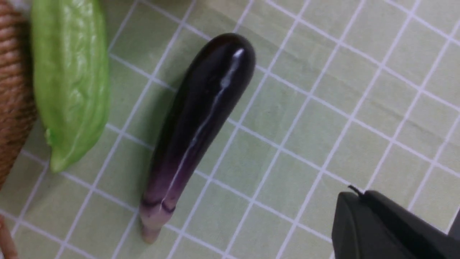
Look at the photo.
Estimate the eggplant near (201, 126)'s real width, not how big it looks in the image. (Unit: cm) 4
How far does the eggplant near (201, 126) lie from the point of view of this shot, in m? 0.22
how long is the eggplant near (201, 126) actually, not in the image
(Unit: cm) 15
